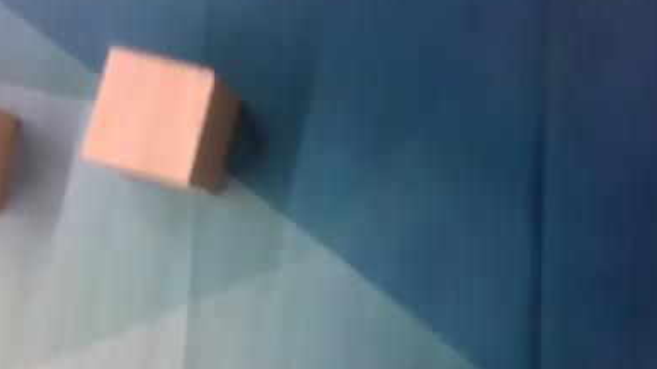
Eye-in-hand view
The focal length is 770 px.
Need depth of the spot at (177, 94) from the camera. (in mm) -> 413 mm or so.
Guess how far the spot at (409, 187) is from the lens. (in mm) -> Approximately 456 mm.
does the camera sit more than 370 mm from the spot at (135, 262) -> Yes.
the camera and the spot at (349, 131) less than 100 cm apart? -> Yes.
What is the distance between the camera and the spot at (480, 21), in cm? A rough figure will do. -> Roughly 46 cm from the viewpoint.
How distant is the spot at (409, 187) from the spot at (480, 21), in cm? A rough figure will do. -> They're about 11 cm apart.
